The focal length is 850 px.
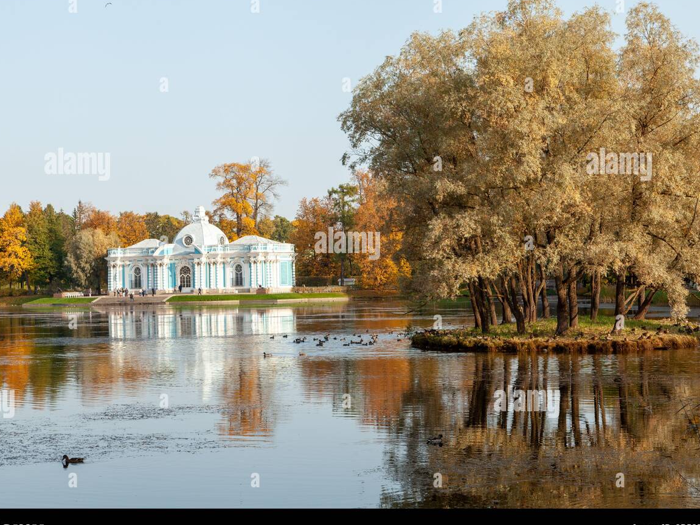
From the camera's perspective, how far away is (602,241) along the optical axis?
28.4 metres

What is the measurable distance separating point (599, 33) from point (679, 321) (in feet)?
38.0

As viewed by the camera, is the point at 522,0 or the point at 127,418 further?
the point at 522,0

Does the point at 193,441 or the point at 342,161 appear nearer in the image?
the point at 193,441

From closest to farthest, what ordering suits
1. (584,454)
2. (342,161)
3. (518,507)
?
1. (518,507)
2. (584,454)
3. (342,161)

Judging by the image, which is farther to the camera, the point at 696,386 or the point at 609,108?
the point at 609,108

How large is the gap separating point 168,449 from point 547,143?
18.5m

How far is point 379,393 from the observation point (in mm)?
21467

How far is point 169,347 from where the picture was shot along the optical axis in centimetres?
3641

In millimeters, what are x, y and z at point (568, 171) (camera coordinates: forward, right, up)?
(27244, 7028, 2908)

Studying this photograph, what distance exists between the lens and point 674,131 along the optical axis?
3091 cm

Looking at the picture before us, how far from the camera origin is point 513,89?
27786 millimetres

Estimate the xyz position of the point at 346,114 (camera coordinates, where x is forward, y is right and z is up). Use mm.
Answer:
(33473, -144, 5851)

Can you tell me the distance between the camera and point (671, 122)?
30721 mm

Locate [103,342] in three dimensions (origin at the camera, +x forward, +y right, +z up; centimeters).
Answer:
(3961, -1154, -376)

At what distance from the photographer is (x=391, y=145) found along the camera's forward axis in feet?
106

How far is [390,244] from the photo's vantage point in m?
37.3

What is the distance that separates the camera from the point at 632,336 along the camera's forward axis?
1195 inches

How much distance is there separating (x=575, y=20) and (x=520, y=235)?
25.5ft

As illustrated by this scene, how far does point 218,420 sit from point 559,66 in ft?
57.1

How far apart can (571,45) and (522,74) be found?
1.98 meters

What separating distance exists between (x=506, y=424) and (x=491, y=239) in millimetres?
13531

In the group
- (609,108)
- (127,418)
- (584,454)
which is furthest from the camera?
(609,108)
